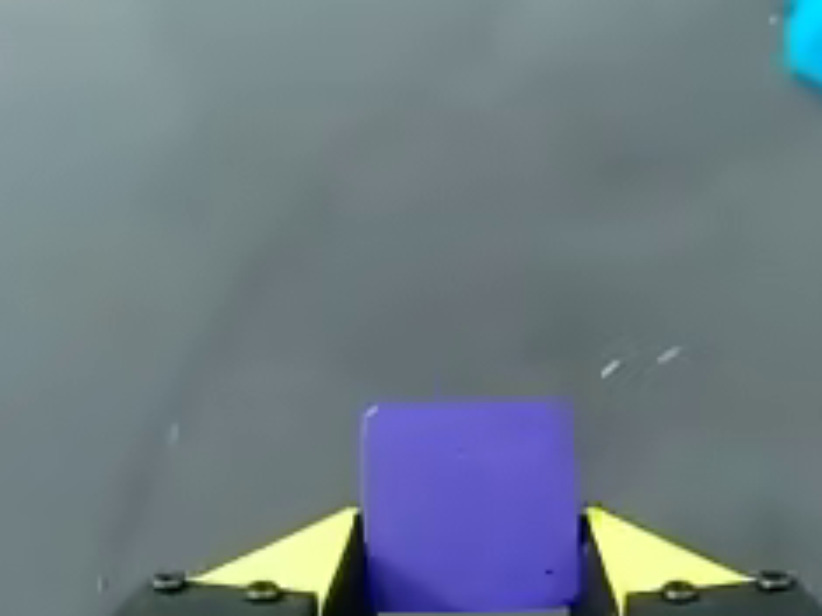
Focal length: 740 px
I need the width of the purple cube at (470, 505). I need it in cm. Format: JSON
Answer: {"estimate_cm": 2.9}
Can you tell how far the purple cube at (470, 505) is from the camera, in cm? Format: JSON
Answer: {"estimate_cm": 9.3}
